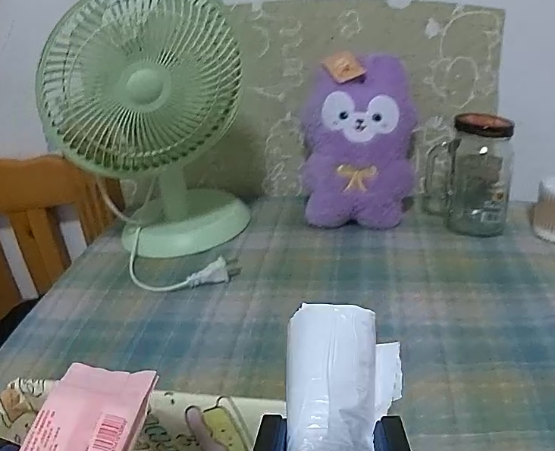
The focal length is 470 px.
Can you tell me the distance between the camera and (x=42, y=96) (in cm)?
41.7

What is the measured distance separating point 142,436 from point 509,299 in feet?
1.18

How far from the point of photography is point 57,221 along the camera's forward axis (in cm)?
75.0

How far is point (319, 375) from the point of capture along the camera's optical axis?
0.12 metres

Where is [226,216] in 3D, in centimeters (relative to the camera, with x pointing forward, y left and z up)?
(59.2, 6.5, 1.2)

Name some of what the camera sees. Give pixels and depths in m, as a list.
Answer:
- pink packet (91, 421): 0.132 m
- roll (333, 353): 0.122 m

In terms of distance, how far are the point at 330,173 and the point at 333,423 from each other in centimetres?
46.1

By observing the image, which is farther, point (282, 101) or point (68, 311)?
point (282, 101)

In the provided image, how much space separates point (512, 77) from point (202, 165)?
1.487 feet

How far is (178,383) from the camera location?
35.3cm

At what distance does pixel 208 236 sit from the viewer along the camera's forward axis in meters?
0.56

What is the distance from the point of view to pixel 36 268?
78.6cm

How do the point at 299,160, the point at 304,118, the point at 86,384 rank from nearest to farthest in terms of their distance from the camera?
the point at 86,384, the point at 304,118, the point at 299,160

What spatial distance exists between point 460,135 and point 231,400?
427 mm

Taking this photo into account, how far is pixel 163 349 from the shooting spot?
395 millimetres

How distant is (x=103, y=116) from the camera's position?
0.43m

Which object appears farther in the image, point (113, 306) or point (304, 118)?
point (304, 118)

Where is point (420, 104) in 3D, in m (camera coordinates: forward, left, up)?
(0.596, -0.186, 0.168)
